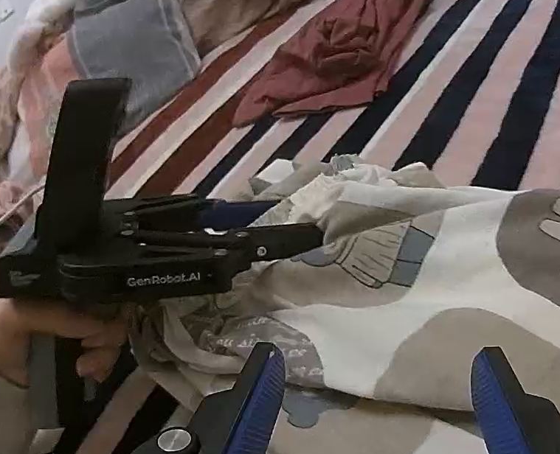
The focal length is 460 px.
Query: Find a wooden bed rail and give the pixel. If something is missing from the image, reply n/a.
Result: n/a
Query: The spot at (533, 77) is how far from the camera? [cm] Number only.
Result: 32.2
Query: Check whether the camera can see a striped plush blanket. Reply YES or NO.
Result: YES
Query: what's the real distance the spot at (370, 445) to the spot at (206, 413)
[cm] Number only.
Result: 9.4
